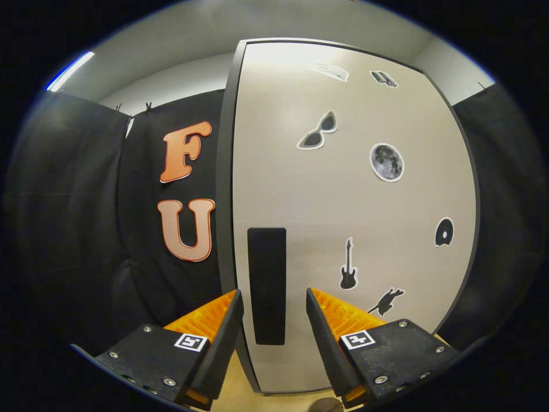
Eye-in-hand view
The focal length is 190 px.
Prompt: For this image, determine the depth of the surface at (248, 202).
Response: That's 7.4 inches.

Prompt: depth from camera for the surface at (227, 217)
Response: The depth is 7.4 inches.

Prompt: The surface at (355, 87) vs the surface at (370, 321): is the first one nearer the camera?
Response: no

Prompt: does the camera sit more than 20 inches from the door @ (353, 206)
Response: no

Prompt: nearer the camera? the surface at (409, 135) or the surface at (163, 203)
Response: the surface at (409, 135)

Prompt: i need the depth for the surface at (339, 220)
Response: It's roughly 7.1 inches from the lens.

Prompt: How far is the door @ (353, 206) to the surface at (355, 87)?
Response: I'd say 7.3 inches.

